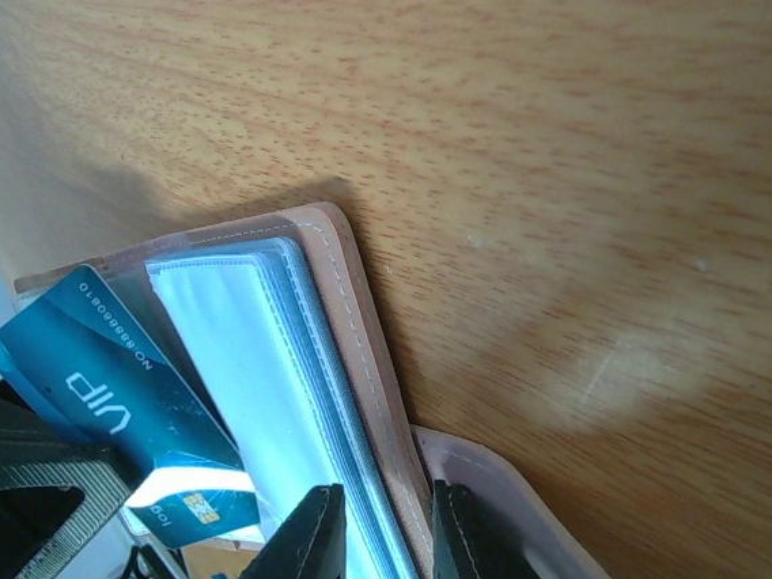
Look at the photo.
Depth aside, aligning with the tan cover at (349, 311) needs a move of 0.6 cm left and 3.6 cm up.
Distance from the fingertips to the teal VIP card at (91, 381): 9.7 cm.
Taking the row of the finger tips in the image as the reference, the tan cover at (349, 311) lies above it.
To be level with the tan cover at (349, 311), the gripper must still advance 0.7 cm.
